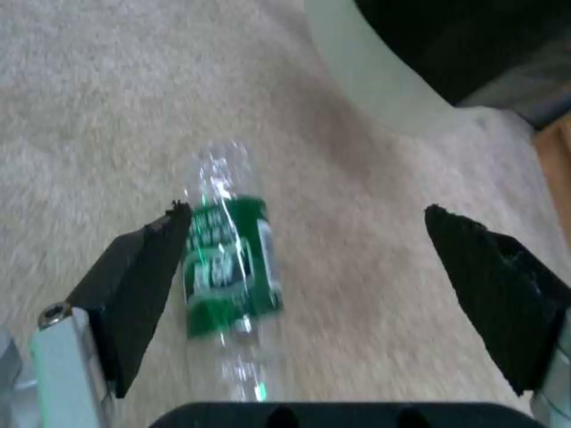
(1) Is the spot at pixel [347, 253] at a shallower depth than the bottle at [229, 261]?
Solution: no
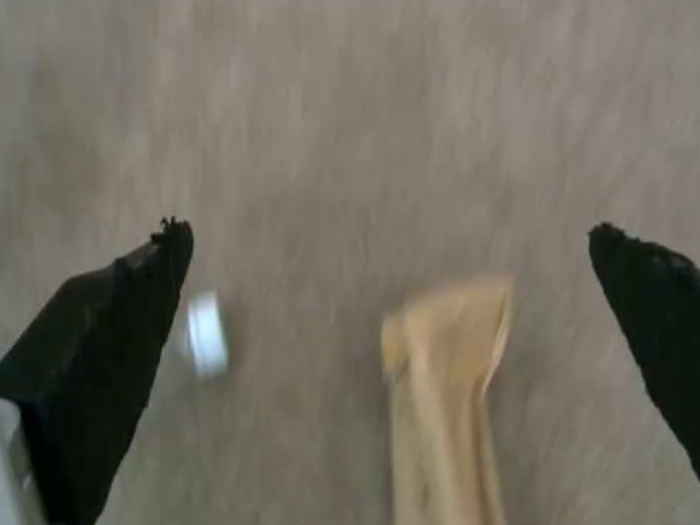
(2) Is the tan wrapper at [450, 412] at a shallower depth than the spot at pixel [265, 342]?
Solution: yes
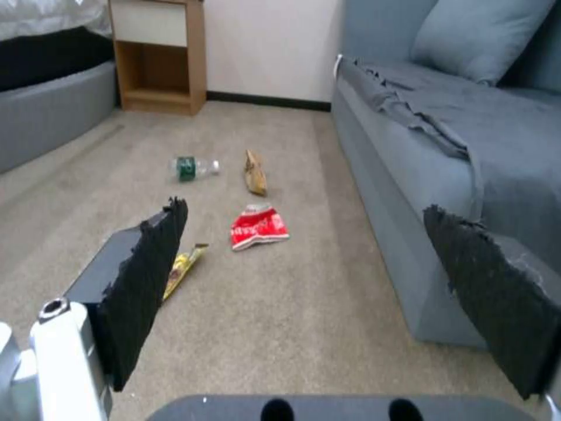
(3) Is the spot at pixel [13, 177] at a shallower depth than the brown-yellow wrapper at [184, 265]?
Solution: no
